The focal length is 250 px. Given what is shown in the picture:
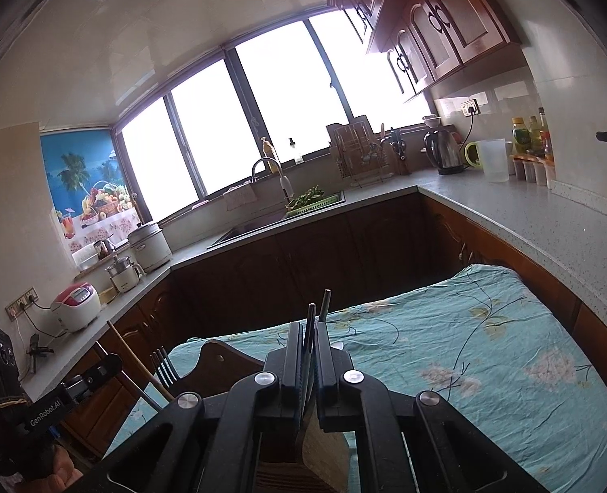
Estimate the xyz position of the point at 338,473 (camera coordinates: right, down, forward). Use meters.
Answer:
(0.029, 0.186, 0.139)

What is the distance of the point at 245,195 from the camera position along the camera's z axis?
1553 mm

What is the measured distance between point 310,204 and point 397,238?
0.433 metres

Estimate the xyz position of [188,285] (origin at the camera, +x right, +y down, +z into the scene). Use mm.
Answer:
(-650, 210, 1282)

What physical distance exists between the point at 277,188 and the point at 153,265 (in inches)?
35.67

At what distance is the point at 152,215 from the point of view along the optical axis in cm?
190.8

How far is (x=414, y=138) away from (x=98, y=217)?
7.309ft

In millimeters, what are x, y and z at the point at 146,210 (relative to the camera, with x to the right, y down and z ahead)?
(-1374, -336, 1865)

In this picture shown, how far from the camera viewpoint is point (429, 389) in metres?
0.220

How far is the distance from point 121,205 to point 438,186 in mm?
2185

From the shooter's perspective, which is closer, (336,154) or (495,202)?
(495,202)

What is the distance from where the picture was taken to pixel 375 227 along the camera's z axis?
3.414 feet

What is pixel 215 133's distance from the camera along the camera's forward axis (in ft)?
5.334

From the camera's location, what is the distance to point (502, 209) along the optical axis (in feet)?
1.474

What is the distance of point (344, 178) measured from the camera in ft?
4.416

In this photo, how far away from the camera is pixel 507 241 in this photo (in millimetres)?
372

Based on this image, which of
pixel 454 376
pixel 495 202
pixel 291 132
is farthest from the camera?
pixel 291 132

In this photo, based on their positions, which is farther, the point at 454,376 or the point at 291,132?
the point at 291,132

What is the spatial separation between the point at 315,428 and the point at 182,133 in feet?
6.711

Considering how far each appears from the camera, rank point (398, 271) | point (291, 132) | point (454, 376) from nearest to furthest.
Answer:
1. point (454, 376)
2. point (398, 271)
3. point (291, 132)

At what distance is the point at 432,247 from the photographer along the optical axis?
0.993 metres

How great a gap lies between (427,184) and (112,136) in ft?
8.078
